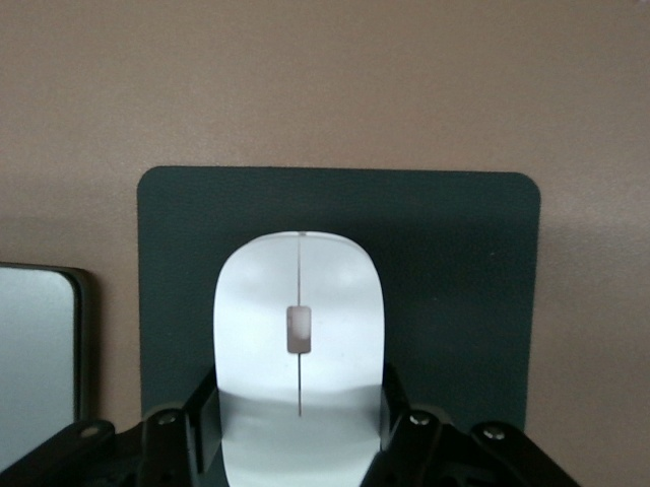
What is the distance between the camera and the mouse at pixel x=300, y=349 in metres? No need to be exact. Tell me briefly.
I'd say 0.13 metres.
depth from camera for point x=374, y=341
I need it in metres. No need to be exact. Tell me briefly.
Somewhere near 0.13 metres.
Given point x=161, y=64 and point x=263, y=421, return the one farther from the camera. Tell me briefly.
point x=161, y=64
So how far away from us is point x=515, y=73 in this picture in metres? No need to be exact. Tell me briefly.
0.15 metres, roughly.
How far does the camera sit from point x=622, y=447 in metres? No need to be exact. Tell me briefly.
Point x=622, y=447 sits about 0.16 metres away.
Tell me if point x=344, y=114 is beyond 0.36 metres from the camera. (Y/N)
N
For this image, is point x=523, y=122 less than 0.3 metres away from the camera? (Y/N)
Y
